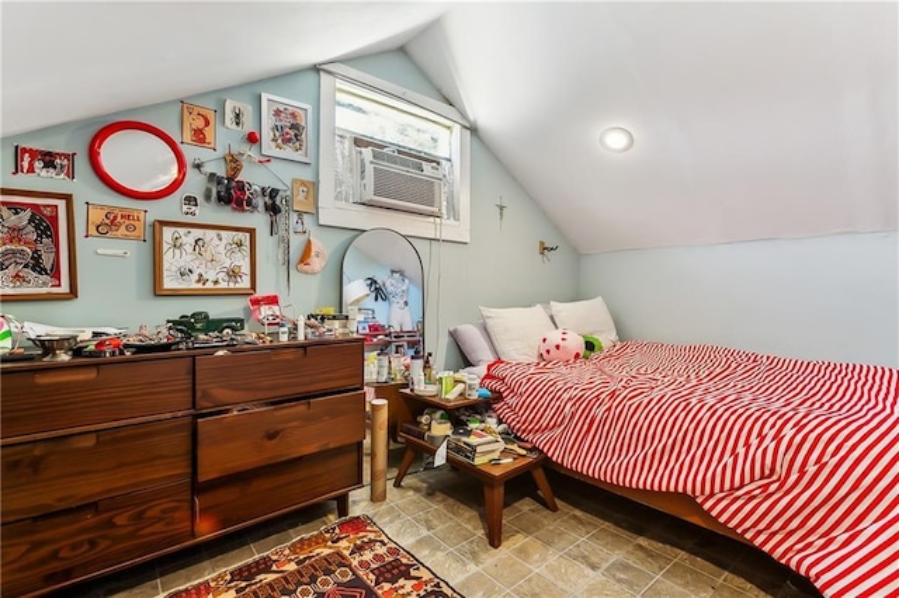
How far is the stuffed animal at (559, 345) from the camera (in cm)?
271.9
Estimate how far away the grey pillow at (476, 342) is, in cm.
279.1
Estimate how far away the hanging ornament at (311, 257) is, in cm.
221.3
